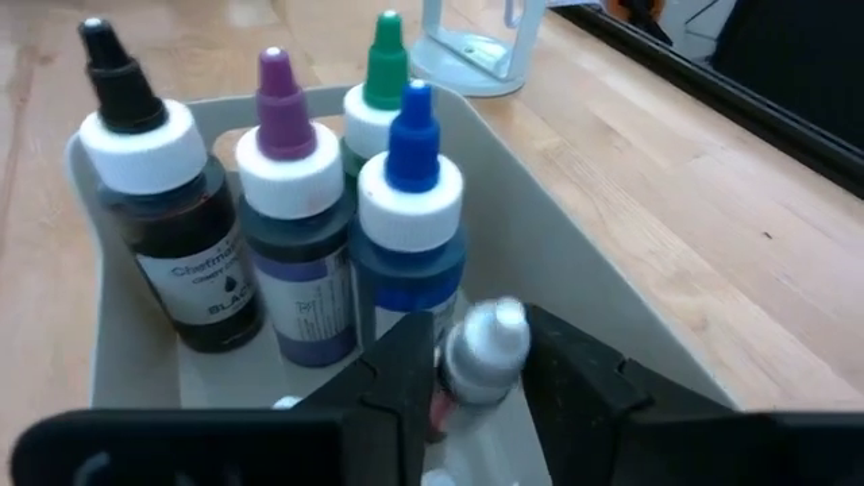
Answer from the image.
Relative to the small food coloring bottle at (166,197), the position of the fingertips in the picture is lower.
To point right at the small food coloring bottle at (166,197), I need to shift 3.4in left and 1.0in up.
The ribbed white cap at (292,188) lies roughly 2.2in from the fingertips.
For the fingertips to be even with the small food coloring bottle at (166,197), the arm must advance 1.0in.
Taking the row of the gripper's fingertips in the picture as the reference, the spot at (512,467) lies below it.
